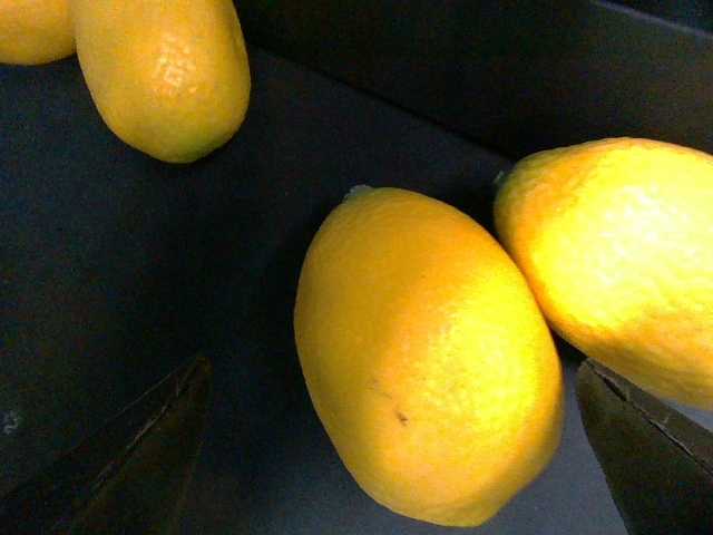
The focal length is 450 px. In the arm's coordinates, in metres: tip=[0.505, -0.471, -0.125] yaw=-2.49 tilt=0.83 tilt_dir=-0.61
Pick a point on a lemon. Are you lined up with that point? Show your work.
Lemon: at (429, 358)
Where the gripper would land if lowered vertically: (391, 372)
Offset right in the image ≈ 0.010 m
Offset up in the image ≈ 0.002 m
Image right, in the arm's axes = (cos(yaw), sin(yaw)) = (cos(-2.49), sin(-2.49)) = (-0.795, -0.606)
Image up, in the arm's axes = (-sin(yaw), cos(yaw)) = (0.606, -0.795)
Move = offset right × image right + offset up × image up = 0.010 × (-0.795, -0.606) + 0.002 × (0.606, -0.795) = (-0.007, -0.008) m
Target = tip + move = (0.505, -0.471) + (-0.007, -0.008) = (0.498, -0.479) m
Distance to move = √((-0.007)² + (-0.008)²) = 0.011 m
Lined up (within 0.02 m)? 0.011 < 0.02, so yes
